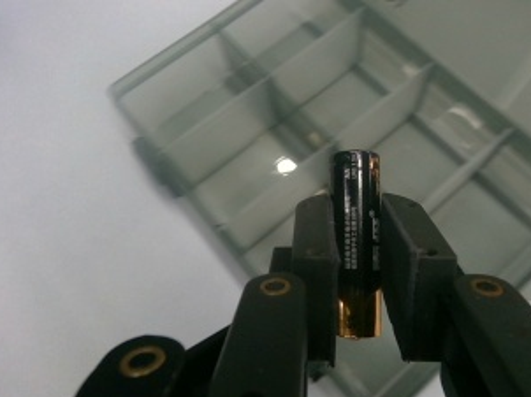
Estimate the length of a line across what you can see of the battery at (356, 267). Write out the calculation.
Actual size ≈ 4.5 cm
Endpoints: (356, 151), (356, 338)
Size in the image = 338 - 151 = 187 px
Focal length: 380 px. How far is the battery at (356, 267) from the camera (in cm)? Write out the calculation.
Distance = focal length * actual size / size in the image = 380 * 4.5 / 187 = 9.1 cm
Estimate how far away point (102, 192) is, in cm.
21.5
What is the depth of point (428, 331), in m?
0.072
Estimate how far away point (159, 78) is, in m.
0.198
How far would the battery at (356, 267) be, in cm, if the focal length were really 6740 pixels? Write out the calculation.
Distance = focal length * actual size / size in the image = 6740 * 4.5 / 187 = 162.2 cm
